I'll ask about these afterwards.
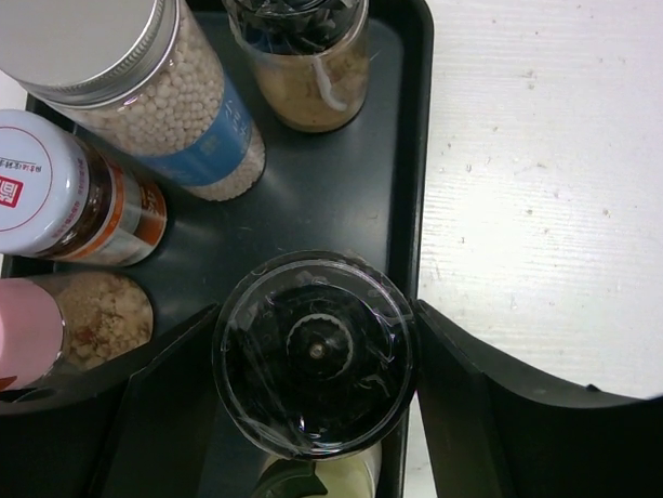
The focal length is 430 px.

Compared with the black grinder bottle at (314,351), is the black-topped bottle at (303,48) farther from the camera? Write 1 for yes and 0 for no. 1
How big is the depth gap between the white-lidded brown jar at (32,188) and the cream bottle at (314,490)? 2.9 cm.
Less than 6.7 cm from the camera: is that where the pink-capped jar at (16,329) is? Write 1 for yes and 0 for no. 0
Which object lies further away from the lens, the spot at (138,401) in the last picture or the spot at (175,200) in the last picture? The spot at (175,200) in the last picture.
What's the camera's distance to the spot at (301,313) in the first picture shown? 12.2 cm.
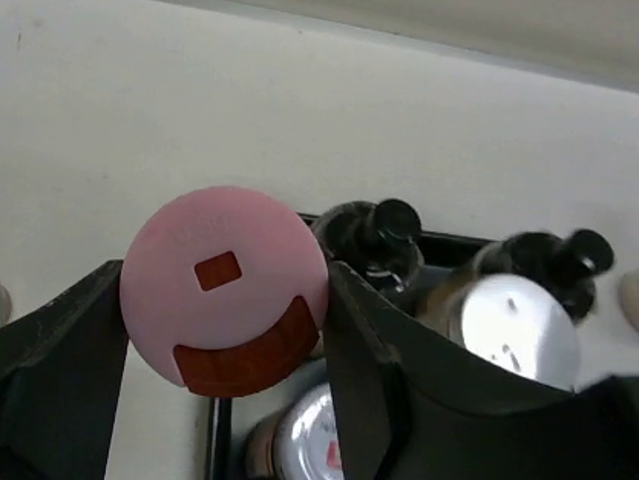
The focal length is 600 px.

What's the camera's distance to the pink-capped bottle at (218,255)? 13.0 cm.
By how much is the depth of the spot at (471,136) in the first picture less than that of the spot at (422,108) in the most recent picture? 25.1 cm.
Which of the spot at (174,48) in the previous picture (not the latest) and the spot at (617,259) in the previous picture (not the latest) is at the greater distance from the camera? The spot at (617,259) in the previous picture (not the latest).
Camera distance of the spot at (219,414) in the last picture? 34.5 cm.
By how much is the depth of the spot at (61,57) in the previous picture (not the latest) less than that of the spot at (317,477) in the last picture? 15.1 cm.
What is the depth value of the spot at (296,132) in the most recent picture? 46.3 cm.
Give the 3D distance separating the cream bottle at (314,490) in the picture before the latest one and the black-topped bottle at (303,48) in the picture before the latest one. 17.1 cm.
